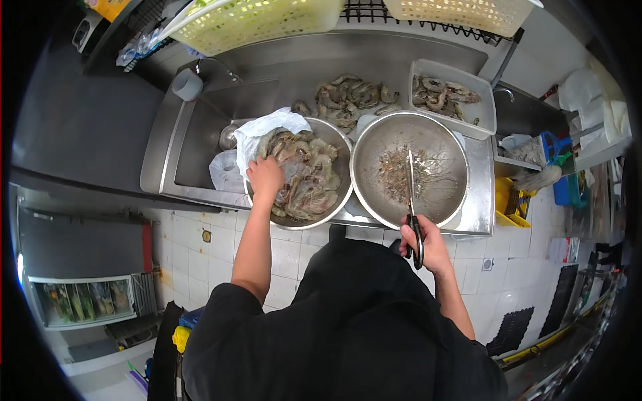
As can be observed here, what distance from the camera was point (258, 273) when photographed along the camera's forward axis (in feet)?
1.333

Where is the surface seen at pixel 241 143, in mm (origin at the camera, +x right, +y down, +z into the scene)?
(-250, -151, 572)

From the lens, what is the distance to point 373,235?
55.45 inches

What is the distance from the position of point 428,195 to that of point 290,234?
1.166 m

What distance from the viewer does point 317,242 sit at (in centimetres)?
149.5

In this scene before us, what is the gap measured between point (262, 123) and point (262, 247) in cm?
35.1

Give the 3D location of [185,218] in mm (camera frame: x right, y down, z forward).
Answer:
(-1452, 258, 1783)

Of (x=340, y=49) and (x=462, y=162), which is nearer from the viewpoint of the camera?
(x=462, y=162)

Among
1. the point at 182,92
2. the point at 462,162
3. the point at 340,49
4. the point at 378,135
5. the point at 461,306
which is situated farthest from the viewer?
the point at 340,49

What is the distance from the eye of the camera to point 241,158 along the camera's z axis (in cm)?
57.5

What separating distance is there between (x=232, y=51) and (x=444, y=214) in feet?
3.543

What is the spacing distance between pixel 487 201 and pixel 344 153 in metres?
0.547

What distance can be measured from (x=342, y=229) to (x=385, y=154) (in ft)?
2.974

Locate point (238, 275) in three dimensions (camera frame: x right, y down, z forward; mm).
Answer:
(-183, 176, 387)

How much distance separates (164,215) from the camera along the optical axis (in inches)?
74.13

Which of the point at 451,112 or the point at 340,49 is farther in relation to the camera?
the point at 340,49

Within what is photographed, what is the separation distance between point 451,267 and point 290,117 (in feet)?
1.815

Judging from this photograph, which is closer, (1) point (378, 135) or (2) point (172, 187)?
(1) point (378, 135)

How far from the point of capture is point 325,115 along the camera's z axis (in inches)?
27.88

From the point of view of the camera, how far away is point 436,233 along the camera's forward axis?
0.368m

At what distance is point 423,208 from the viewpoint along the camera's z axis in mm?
573

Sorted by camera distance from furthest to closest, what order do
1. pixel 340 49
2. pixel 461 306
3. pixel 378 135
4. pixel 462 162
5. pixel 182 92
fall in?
pixel 340 49, pixel 182 92, pixel 378 135, pixel 462 162, pixel 461 306

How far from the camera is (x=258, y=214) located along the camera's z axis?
0.458 m
